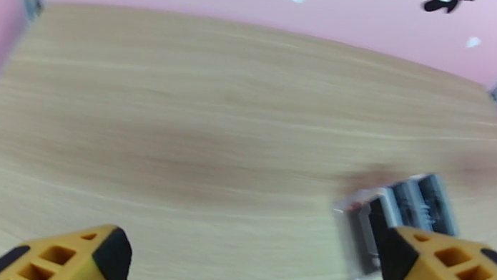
gripper has to go left to reach the cards at 409,207? Answer yes or no. -> No.
Give the along-axis distance from the fingertip plane to the cards at 409,207. Reply in plain English. -> Roughly 14.1 centimeters.
